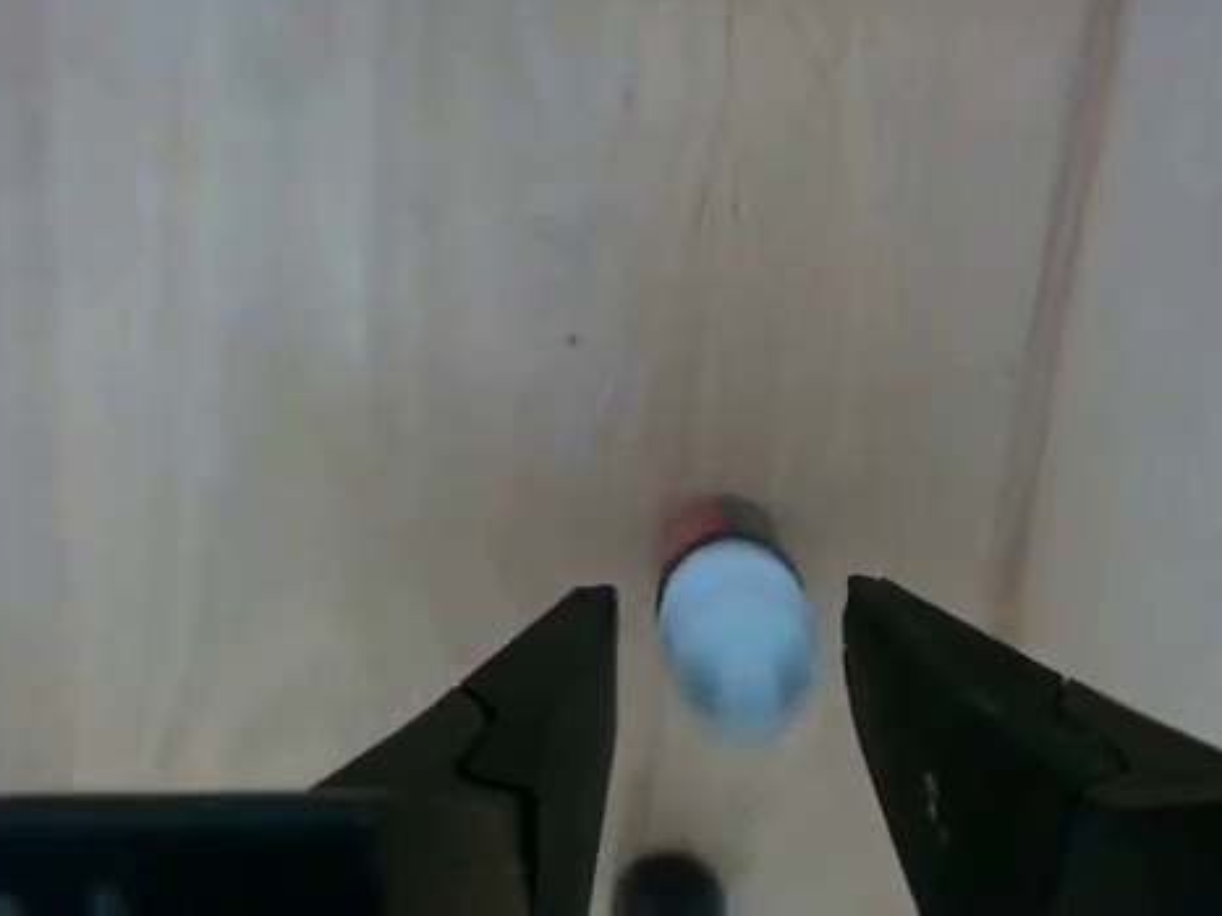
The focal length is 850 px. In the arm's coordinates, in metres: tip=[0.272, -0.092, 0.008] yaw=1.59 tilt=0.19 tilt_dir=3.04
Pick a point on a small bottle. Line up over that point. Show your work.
Small bottle: at (731, 632)
Going straight down, the gripper lands at: (724, 601)
Gap right in the image ≈ 0.000 m
Gap up in the image ≈ 0.001 m
Image right, in the arm's axes = (cos(yaw), sin(yaw)) = (cos(1.59), sin(1.59)) = (-0.019, 1.000)
Image up, in the arm's axes = (-sin(yaw), cos(yaw)) = (-1.000, -0.019)
Move = gap right × image right + gap up × image up = 0.000 × (-0.019, 1.000) + 0.001 × (-1.000, -0.019) = (-0.001, 0.000) m
Target = tip + move = (0.272, -0.092) + (-0.001, 0.000) = (0.271, -0.092) m
Length of the move = √((-0.001)² + 0.000²) = 0.001 m
Lined up before moving (within 0.02 m)? 0.001 < 0.02, so yes
